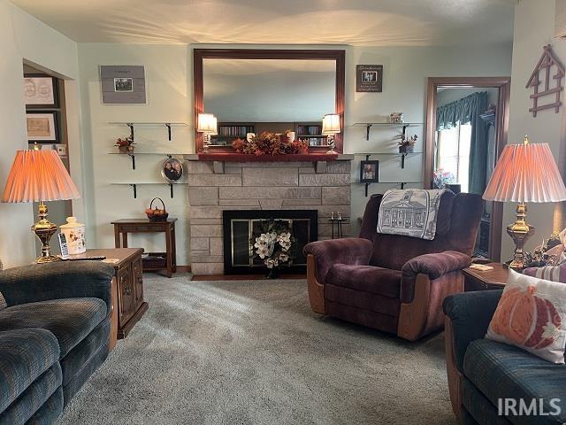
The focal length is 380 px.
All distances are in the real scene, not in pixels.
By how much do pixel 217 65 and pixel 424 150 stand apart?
98.7 inches

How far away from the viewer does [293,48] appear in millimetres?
4230

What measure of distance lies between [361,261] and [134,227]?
236 cm

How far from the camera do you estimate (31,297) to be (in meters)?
2.13

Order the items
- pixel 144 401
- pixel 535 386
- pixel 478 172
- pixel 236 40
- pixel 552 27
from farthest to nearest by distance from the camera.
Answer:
pixel 478 172 → pixel 236 40 → pixel 552 27 → pixel 144 401 → pixel 535 386

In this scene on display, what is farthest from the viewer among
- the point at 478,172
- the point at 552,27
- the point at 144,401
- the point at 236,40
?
the point at 478,172

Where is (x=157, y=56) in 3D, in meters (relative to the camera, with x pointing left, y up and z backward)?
(1.36, 1.70, -4.18)

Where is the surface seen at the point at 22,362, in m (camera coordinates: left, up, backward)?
(0.98, -0.56, -1.45)

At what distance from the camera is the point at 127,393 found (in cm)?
198

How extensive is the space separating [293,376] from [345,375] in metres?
0.29

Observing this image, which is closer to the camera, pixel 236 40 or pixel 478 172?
pixel 236 40

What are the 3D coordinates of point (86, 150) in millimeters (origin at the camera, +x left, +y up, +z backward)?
(2166, 677, -4234)

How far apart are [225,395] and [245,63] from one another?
11.3 ft

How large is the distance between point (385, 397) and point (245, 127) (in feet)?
10.2

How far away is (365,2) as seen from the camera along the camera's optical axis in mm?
3121

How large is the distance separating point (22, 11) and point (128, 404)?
3.21 metres

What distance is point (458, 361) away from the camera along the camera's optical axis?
166 cm

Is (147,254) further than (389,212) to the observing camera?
Yes

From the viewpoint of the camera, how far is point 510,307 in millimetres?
1543

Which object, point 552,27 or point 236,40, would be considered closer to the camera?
point 552,27

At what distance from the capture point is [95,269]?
7.29ft

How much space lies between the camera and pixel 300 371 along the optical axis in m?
2.19

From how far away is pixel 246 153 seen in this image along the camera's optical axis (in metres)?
4.12
